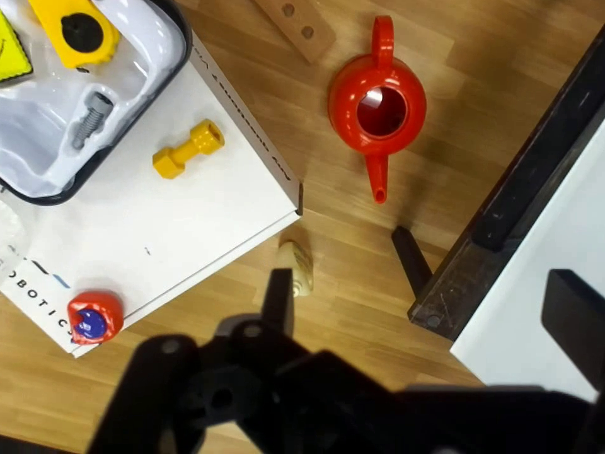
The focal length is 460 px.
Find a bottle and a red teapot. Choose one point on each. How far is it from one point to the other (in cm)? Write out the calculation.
Bottle: at (293, 257), depth ≈ 57.3 cm
Red teapot: at (377, 101), depth ≈ 48.7 cm
Difference in the image plane ≈ 19.4 cm
Depth difference = 57.3 − 48.7 = 8.6 cm
Straight-line distance = √(difference in the image plane² + depth difference²) = √(19.4² + 8.6²) = 21.2 cm
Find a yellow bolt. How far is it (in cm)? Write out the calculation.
Position in the image: (207, 140)
Opposite edges: (157, 171), (219, 129)
Apparent size = √((219 − 157)² + (171 − 129)²) = 75 px
Actual size ≈ 7.1 cm
Distance from the camera = focal length × actual size / apparent size = 460 × 7.1 / 75 = 43.5 cm
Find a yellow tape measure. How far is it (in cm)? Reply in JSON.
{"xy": [80, 32], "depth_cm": 37.2}
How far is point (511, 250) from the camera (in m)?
0.408
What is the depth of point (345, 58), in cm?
53.3
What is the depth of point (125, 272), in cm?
50.6
